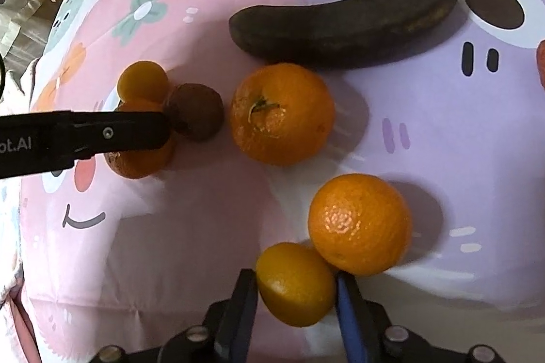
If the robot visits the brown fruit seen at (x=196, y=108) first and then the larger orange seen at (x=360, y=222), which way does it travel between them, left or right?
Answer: right
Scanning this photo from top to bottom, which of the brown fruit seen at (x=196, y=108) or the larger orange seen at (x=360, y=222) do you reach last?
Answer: the larger orange
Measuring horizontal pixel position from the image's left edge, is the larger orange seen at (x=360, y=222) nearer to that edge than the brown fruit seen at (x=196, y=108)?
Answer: no
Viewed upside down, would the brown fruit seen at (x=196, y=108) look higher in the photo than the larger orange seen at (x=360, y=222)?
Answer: no
